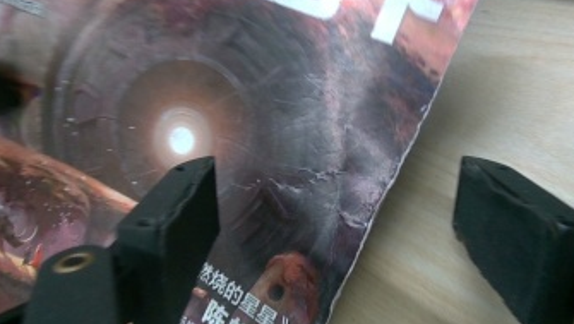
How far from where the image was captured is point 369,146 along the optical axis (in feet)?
0.34

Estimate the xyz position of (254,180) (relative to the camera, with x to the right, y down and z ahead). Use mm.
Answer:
(-10, 6, 117)

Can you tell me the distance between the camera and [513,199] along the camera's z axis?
6.8 cm

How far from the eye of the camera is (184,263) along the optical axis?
0.07 metres

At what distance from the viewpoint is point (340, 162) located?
0.11 metres

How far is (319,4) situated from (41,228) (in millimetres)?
119

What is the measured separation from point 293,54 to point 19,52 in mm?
102

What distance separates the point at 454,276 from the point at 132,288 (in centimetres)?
8.1

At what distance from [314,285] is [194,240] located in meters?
0.04

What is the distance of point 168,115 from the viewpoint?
0.416 feet

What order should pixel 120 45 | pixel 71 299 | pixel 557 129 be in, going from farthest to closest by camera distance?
pixel 120 45 → pixel 557 129 → pixel 71 299

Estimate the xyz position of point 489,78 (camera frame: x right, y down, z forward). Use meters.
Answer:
(0.067, -0.028, 0.119)

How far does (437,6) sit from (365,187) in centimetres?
5.2

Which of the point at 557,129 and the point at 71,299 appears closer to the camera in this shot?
the point at 71,299

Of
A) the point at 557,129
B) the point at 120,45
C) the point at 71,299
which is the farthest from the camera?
the point at 120,45

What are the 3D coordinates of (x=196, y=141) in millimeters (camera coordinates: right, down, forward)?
(-29, -7, 120)

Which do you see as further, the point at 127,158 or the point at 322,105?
the point at 127,158

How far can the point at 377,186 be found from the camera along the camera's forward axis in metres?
0.10

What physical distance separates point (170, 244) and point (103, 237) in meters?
0.07

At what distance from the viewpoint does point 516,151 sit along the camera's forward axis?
106 mm

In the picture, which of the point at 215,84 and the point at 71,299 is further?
the point at 215,84

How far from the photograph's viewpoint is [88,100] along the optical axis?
0.443 feet

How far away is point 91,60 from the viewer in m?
0.13
